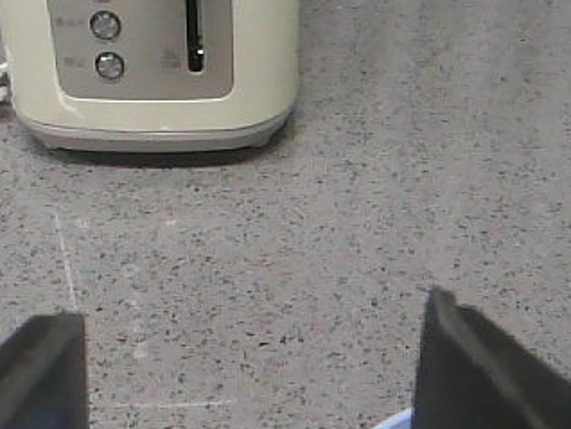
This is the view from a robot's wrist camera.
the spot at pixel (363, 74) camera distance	53 centimeters.
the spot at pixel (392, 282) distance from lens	39 centimeters.
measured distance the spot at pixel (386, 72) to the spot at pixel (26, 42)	23 centimeters.
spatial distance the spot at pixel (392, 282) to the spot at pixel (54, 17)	19 centimeters.
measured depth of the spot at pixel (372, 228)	42 centimeters.
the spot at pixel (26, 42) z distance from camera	40 centimeters.
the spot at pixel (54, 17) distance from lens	39 centimeters.
